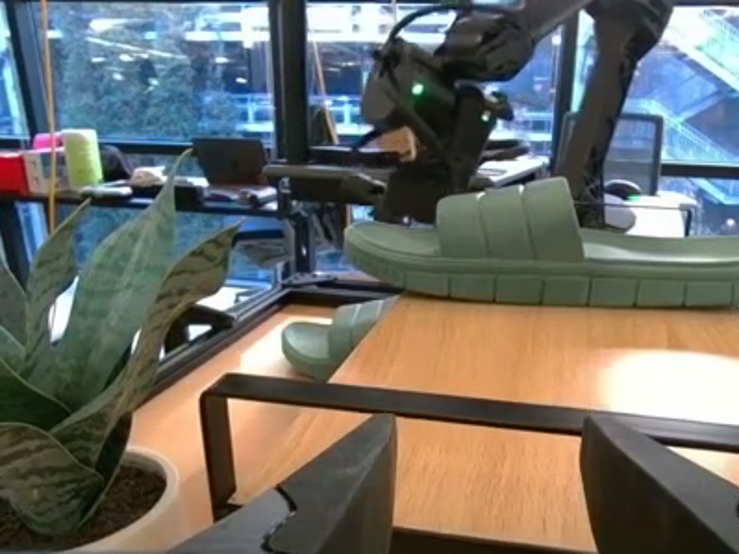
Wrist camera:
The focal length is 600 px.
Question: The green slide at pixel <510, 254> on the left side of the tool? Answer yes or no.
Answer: No

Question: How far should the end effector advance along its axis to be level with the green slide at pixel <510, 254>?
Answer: 11 in

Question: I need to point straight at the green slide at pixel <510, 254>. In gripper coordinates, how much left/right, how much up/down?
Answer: 1 in right / 1 in down

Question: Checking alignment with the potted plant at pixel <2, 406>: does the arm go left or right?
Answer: Left

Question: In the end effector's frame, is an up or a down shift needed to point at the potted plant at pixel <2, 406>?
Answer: Down

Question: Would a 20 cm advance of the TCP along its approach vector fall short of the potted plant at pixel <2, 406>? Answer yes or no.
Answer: No

